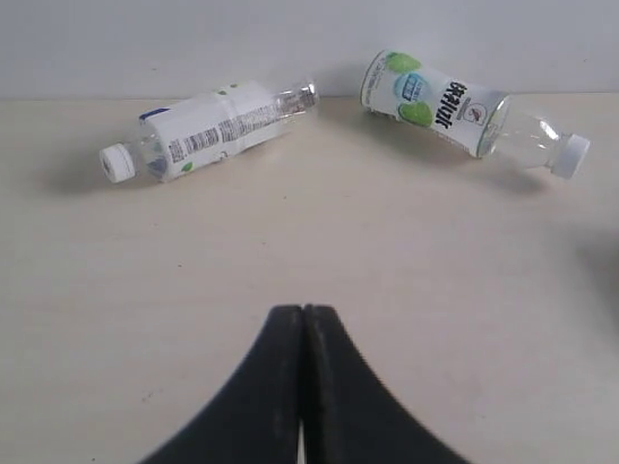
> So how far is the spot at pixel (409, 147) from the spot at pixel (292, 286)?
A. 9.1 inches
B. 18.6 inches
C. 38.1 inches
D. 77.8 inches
A
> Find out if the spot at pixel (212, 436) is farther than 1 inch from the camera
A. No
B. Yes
B
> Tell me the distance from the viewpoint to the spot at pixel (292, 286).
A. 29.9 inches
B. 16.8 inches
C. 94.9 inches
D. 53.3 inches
B
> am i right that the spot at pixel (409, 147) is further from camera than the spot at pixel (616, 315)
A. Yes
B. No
A
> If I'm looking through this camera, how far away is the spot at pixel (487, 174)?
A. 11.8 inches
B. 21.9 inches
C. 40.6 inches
B
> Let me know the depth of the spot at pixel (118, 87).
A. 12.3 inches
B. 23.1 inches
B
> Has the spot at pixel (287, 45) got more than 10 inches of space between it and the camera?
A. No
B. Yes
B
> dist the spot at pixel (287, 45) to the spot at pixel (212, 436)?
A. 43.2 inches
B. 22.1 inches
B
